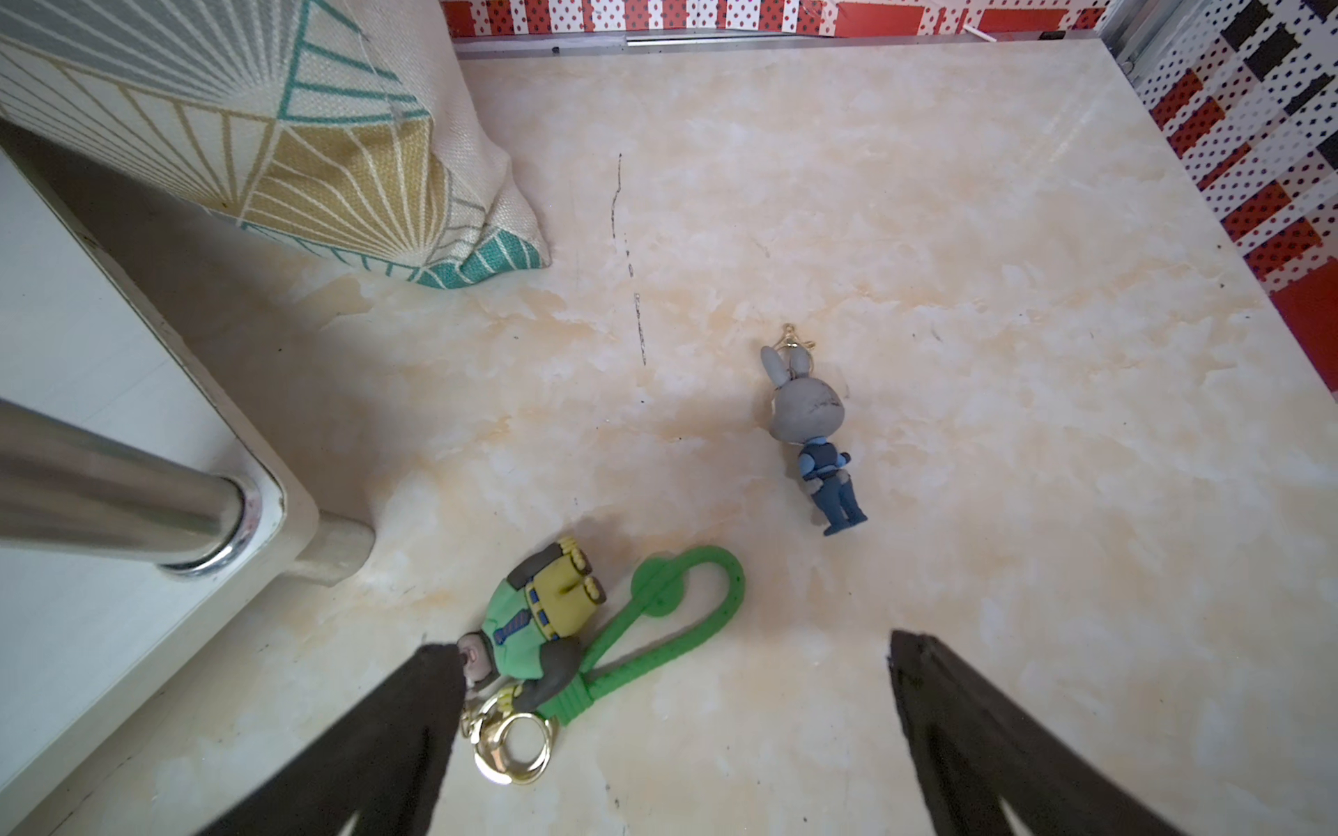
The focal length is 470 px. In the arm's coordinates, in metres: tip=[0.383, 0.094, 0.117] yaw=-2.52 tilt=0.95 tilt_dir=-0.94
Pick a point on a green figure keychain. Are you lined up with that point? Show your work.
Green figure keychain: pixel (550, 622)
Where the gripper would land if lowered straight down: (678, 678)
Offset right in the image ≈ -0.049 m
Offset up in the image ≈ 0.017 m
Image right, in the arm's axes = (cos(yaw), sin(yaw)) = (cos(-2.52), sin(-2.52)) = (-0.813, -0.582)
Image up, in the arm's axes = (-sin(yaw), cos(yaw)) = (0.582, -0.813)
Move = offset right × image right + offset up × image up = -0.049 × (-0.813, -0.582) + 0.017 × (0.582, -0.813) = (0.050, 0.015) m
Target = tip + move = (0.383, 0.094) + (0.050, 0.015) = (0.433, 0.109) m
Distance to move = √(0.050² + 0.015²) = 0.052 m
Lined up (within 0.02 m)? 0.052 ≥ 0.02, so no
